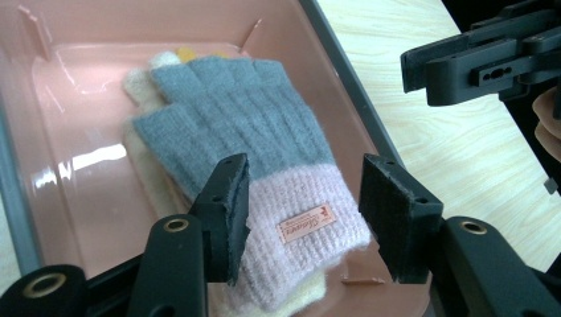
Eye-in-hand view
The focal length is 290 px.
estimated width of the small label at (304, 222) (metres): 0.010
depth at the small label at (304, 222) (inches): 5.7
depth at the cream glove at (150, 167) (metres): 0.183
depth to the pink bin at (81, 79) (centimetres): 19.9
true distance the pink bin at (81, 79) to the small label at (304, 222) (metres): 0.184
